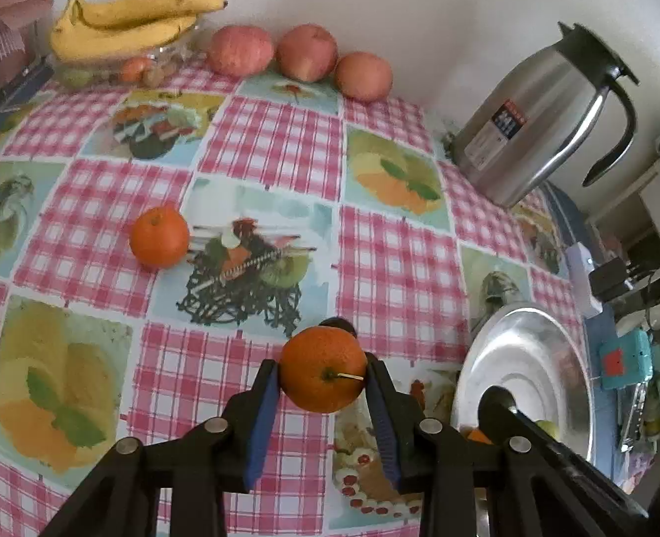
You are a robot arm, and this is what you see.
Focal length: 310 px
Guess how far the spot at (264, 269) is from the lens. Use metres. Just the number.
0.200
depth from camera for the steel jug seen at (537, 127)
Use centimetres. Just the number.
25.1
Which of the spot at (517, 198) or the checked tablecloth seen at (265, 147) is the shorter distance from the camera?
checked tablecloth seen at (265, 147)
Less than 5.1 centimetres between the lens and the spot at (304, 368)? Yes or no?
no
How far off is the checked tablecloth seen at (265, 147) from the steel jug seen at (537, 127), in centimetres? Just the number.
28.9
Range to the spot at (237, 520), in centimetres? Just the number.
12.3
